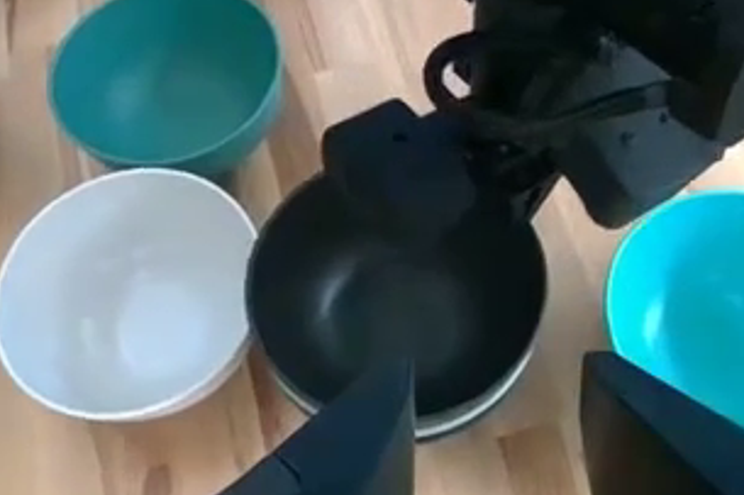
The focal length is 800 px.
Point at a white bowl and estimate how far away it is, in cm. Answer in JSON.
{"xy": [120, 323], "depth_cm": 49.7}
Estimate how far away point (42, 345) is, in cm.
46.3
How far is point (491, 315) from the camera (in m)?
0.425
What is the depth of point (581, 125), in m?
0.307
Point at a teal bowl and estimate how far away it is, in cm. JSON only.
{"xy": [164, 76], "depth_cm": 57.8}
